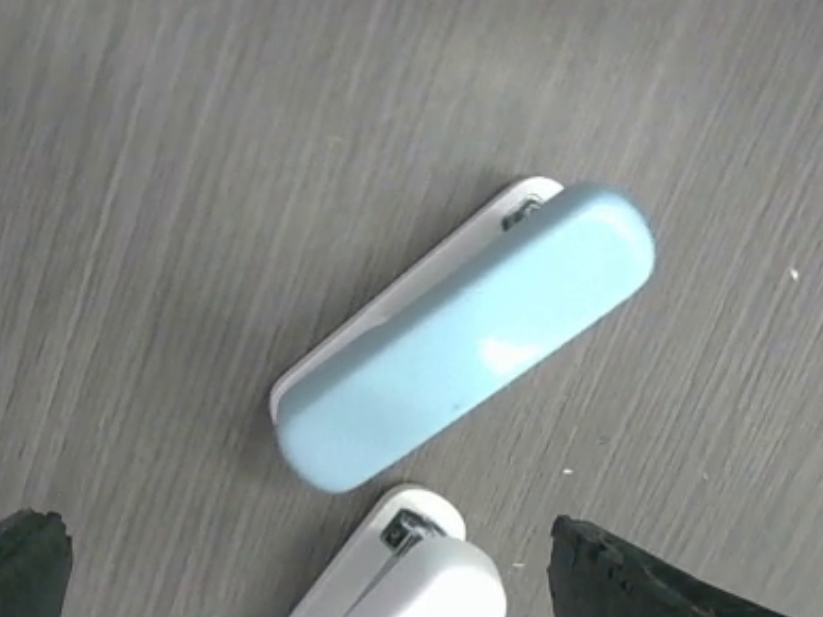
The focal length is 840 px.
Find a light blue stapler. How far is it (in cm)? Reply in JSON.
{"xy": [551, 256], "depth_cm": 19.3}
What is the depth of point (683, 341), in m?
0.263
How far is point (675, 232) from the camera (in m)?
0.253
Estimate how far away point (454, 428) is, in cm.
25.7
